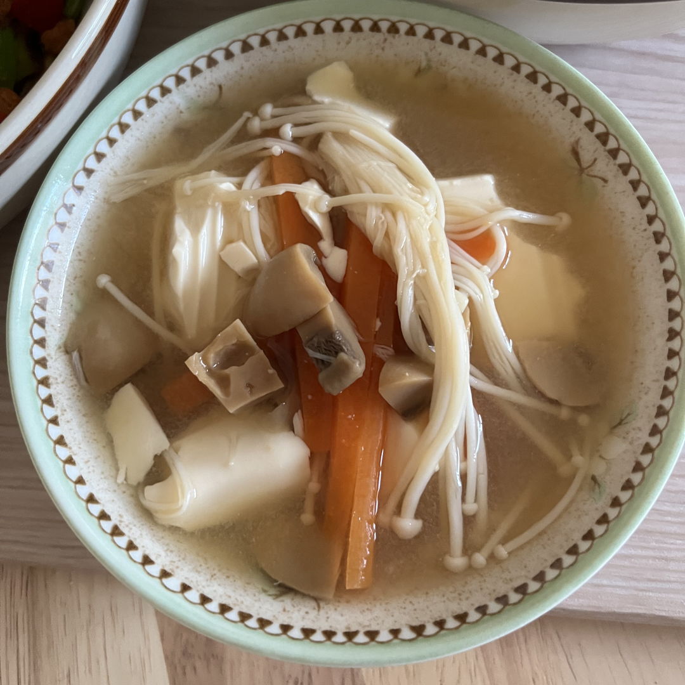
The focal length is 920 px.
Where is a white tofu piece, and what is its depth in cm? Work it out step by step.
Location: (538, 294)
Endpoints: (508, 234), (559, 341)
Apparent span = √((559 - 508)² + (341 - 234)²) = 119 px
True span ≈ 3.2 cm
Depth = focal length · true span / apparent span = 920 · 3.2 / 119 = 24.7 cm
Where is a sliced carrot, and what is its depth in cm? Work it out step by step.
Location: (353, 394)
Endpoints: (351, 575), (365, 236)
Apparent span = √((365 - 351)² + (575 - 236)²) = 339 px
True span ≈ 8.7 cm
Depth = focal length · true span / apparent span = 920 · 8.7 / 339 = 23.6 cm
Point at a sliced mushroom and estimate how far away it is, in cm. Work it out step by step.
Location: (234, 368)
Endpoints: (208, 344), (268, 396)
Apparent span = √((268 - 208)² + (396 - 344)²) = 79 px
True span ≈ 2.0 cm
Depth = focal length · true span / apparent span = 920 · 2.0 / 79 = 23.3 cm
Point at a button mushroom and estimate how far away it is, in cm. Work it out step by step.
Location: (109, 344)
Endpoints: (95, 300), (120, 384)
Apparent span = √((120 - 95)² + (384 - 300)²) = 88 px
True span ≈ 2.3 cm
Depth = focal length · true span / apparent span = 920 · 2.3 / 88 = 24.0 cm
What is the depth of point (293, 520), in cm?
24.2
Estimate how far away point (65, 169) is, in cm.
23.2
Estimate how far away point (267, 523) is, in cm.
24.2
